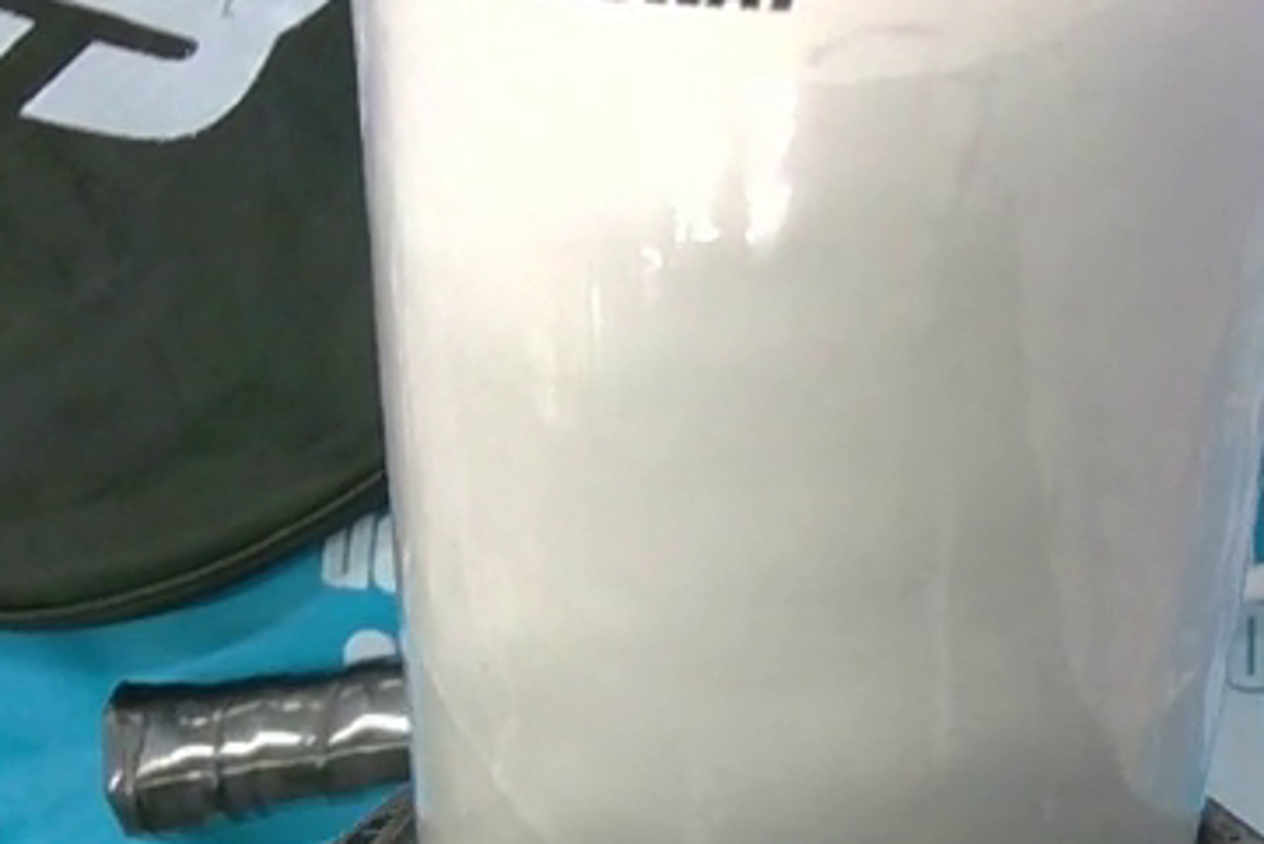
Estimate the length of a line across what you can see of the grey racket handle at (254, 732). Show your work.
Actual size ≈ 2.4 cm
Endpoints: (250, 680), (262, 809)
Size in pixels = √((262 - 250)² + (809 - 680)²) = 130 px
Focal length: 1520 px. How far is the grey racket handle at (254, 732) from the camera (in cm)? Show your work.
Depth = focal length × actual size / size in pixels = 1520 × 2.4 / 130 = 28.1 cm
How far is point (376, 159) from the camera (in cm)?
9.1
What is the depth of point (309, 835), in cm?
29.3
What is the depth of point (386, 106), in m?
0.088
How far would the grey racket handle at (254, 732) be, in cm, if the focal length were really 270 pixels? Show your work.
Depth = focal length × actual size / size in pixels = 270 × 2.4 / 130 = 5.0 cm
